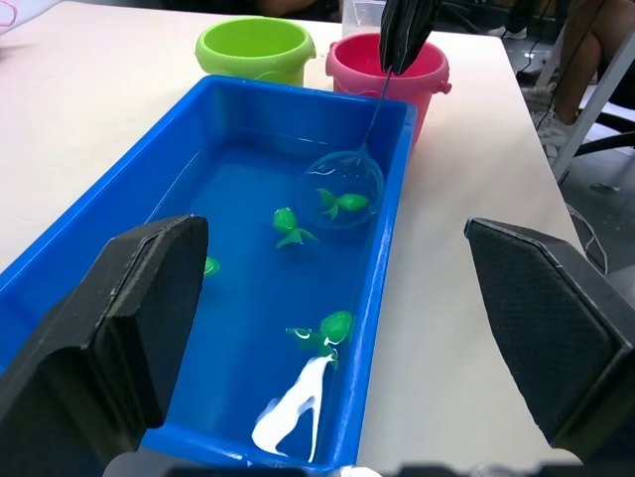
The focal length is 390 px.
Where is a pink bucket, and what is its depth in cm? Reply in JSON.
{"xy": [360, 57], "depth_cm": 38.5}
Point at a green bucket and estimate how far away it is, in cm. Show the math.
Pixel: (252, 37)
Opposite edges: (199, 39), (314, 56)
Span in pixels = √((314 - 199)² + (56 - 39)²) = 116 px
Actual span ≈ 11.3 cm
Depth = focal length · actual span / span in pixels = 390 · 11.3 / 116 = 38.0 cm
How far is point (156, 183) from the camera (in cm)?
28.9
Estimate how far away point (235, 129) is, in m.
0.355
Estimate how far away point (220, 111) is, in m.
0.347
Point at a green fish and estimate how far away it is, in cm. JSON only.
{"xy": [285, 223], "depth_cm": 29.1}
